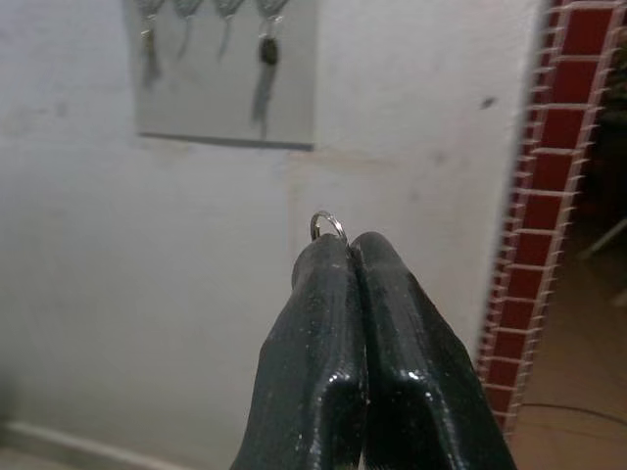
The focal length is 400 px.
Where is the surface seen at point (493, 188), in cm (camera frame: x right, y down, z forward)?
(21.9, -5.1, 48.1)

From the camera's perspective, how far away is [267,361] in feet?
0.203

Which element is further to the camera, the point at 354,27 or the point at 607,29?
the point at 354,27

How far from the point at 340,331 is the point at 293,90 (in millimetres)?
487

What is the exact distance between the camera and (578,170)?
0.430 meters

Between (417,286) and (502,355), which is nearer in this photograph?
(417,286)

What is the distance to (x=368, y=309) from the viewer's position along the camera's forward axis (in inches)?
2.71

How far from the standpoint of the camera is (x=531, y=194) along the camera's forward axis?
1.474ft

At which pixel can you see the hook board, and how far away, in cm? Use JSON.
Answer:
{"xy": [227, 69], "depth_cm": 52.0}

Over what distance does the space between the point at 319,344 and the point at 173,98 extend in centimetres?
57.2

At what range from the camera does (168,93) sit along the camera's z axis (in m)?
0.556

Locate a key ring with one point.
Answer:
[328, 223]

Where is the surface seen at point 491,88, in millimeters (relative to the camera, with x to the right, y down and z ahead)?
(204, -162, 452)

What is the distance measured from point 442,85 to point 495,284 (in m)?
0.252

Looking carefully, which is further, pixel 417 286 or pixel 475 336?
pixel 475 336

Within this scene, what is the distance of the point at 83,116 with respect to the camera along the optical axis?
24.27 inches

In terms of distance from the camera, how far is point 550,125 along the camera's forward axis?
42.6 centimetres

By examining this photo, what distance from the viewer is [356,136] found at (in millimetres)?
505

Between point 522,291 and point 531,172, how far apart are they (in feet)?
0.474
